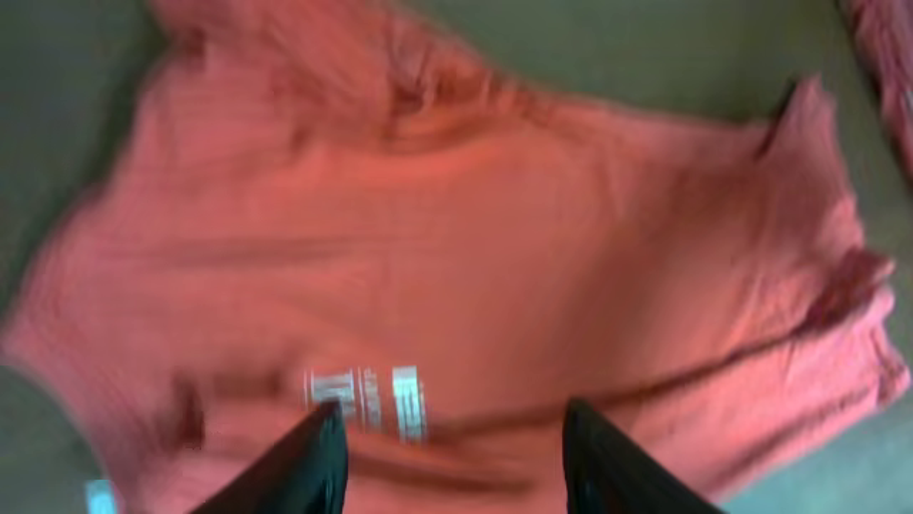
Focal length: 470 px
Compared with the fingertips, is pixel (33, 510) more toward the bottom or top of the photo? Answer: bottom
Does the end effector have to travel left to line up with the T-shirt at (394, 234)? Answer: yep
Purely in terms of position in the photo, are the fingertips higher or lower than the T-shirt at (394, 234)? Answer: lower
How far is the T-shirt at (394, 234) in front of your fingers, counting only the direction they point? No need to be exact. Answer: around 20 centimetres
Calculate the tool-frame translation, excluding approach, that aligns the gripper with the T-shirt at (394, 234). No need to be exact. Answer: left by 4 centimetres; down by 4 centimetres
